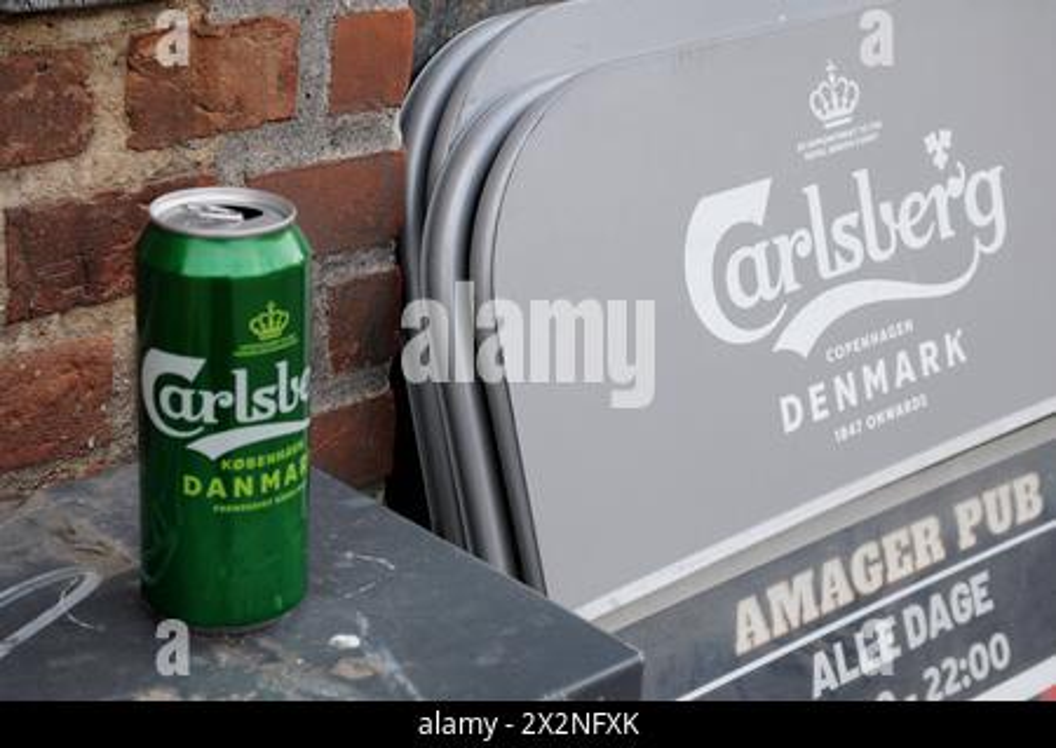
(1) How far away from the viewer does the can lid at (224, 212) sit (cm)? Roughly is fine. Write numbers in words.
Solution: One hundred five centimetres
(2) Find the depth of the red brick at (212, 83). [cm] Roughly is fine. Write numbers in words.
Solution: One hundred nineteen centimetres
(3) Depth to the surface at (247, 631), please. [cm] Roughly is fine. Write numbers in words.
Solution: One hundred six centimetres
